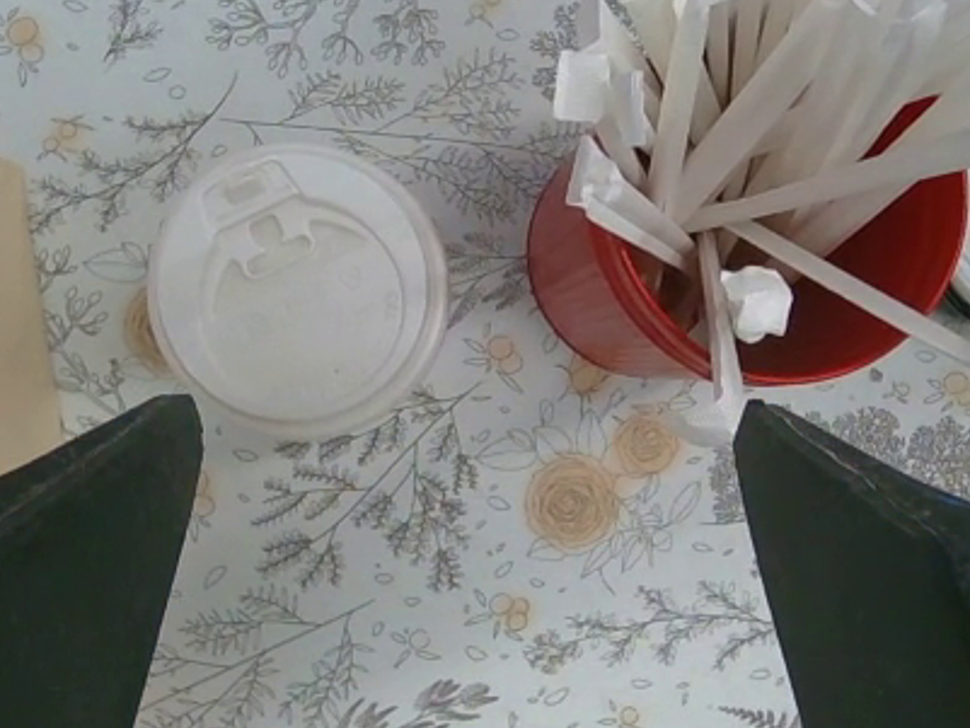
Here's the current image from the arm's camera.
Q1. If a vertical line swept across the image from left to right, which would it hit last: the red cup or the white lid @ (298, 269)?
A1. the red cup

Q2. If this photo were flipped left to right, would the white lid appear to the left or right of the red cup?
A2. right

